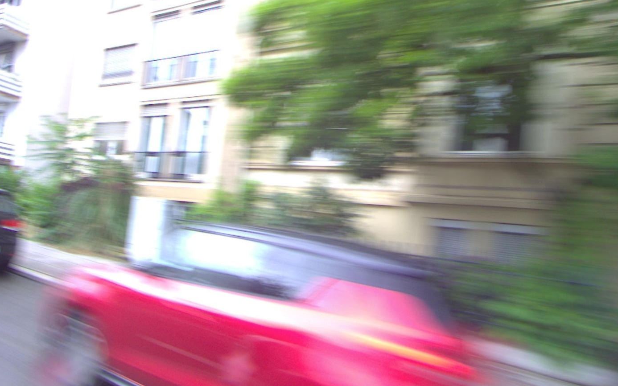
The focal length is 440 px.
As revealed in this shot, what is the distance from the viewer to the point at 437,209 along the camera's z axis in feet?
29.2

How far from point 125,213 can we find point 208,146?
3.06 meters

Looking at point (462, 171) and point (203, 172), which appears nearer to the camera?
point (462, 171)

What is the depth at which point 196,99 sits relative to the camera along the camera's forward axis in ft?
43.3

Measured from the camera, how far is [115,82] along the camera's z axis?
17442 mm

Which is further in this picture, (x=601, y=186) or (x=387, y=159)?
(x=387, y=159)

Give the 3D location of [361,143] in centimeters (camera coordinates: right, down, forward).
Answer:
(93, -83, 772)

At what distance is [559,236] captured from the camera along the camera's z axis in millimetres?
6081

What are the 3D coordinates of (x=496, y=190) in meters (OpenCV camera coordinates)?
(3.63, -0.04, 8.37)

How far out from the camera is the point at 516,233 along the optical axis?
26.9 feet

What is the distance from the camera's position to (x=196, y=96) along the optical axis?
13183mm

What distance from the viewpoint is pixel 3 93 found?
19809mm

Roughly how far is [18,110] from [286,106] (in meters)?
19.1

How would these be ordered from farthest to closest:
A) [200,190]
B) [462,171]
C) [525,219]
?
[200,190] > [462,171] > [525,219]

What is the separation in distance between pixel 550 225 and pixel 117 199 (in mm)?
9845

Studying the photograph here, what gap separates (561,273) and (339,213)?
16.0ft

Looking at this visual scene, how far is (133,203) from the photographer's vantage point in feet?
36.6

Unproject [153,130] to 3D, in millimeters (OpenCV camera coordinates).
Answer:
(-5036, -1920, 14595)

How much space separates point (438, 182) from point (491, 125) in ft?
10.6

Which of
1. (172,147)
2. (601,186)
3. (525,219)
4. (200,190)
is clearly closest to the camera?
(601,186)

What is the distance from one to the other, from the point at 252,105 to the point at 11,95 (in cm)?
1874

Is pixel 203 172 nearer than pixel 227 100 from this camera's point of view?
No

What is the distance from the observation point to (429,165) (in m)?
9.17
